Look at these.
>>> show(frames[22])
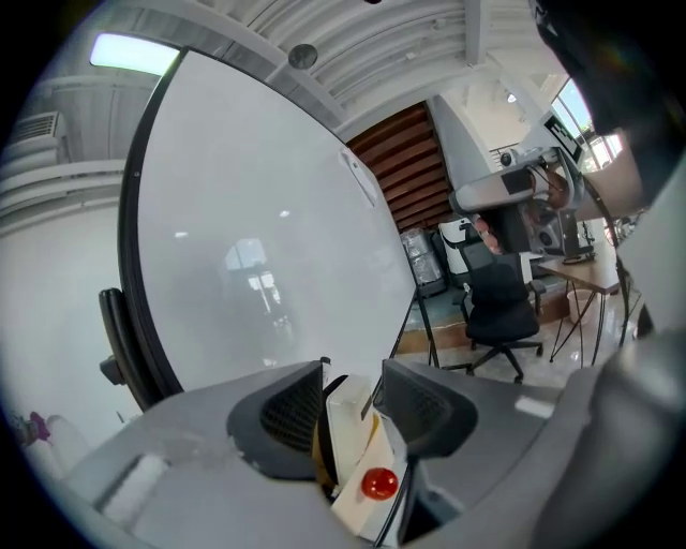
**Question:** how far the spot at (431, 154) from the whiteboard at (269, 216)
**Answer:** 279 centimetres

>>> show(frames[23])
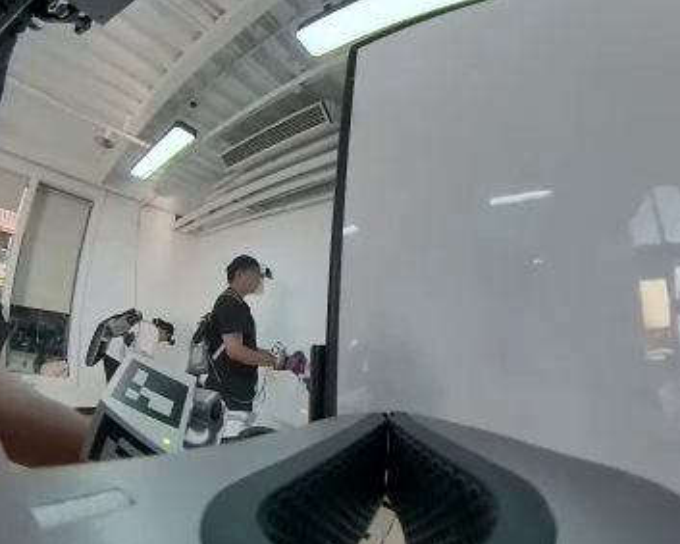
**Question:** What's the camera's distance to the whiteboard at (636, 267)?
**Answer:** 19 centimetres

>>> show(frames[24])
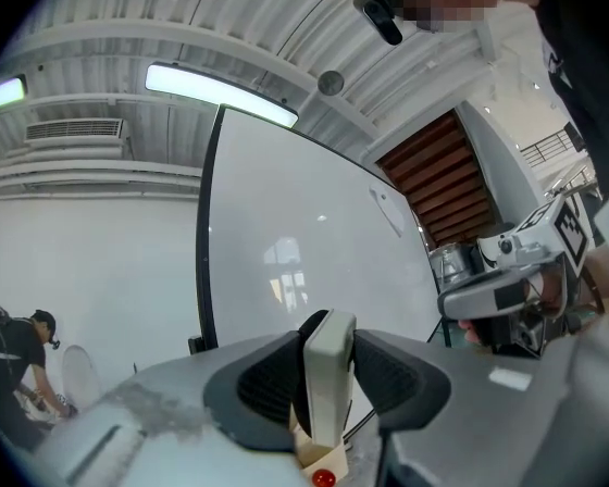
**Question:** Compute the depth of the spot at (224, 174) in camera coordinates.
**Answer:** 31 centimetres

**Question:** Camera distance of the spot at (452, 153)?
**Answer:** 151 centimetres

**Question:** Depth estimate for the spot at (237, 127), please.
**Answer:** 37 centimetres

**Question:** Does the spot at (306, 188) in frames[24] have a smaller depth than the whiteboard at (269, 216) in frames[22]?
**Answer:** Nope

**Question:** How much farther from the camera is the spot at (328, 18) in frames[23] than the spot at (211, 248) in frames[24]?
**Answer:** 83 centimetres

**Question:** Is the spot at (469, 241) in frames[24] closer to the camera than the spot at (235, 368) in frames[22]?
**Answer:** Nope

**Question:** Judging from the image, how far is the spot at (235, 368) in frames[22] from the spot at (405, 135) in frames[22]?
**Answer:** 264 centimetres

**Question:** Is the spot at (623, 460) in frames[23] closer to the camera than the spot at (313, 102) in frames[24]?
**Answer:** Yep

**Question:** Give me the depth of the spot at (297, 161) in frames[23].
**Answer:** 239 centimetres

